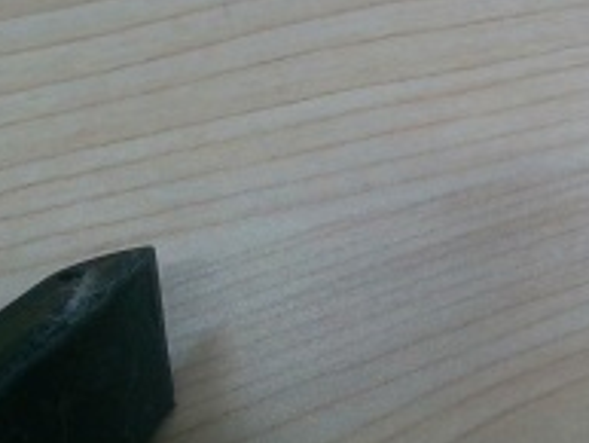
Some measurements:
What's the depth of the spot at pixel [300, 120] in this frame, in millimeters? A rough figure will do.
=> 121 mm
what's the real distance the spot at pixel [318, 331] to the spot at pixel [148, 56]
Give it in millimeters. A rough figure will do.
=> 64 mm
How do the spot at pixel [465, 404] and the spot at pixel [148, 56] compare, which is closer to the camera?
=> the spot at pixel [465, 404]
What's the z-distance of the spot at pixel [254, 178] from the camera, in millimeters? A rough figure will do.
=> 117 mm
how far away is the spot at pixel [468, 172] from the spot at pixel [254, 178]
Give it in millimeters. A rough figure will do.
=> 37 mm
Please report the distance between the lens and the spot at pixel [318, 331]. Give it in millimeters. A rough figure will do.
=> 103 mm
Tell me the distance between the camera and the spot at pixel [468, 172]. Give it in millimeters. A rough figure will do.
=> 111 mm
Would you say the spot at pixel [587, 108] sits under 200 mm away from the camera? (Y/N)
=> Y
